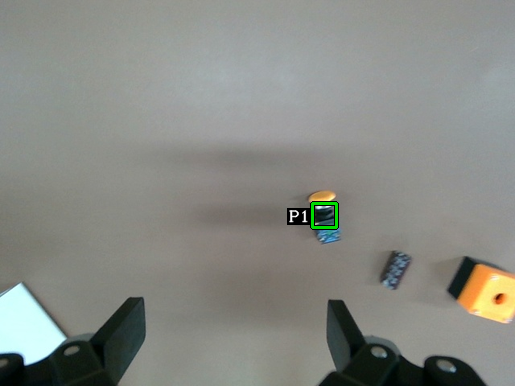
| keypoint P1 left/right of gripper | Right. |
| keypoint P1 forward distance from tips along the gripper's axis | 329 mm. |
